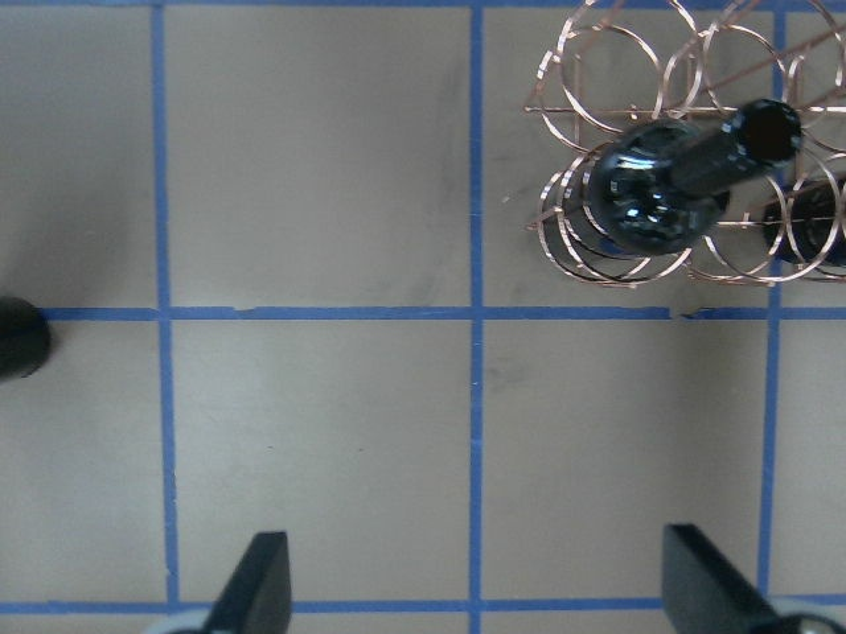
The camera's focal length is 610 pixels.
How far do I need to slide sideways to line up with the bottle at (656, 192)? I need it in centimetres. Right by 9.9 centimeters
how far forward must the claw go to be level with the bottle at (656, 192)
I need it in centimetres. 14.7 centimeters
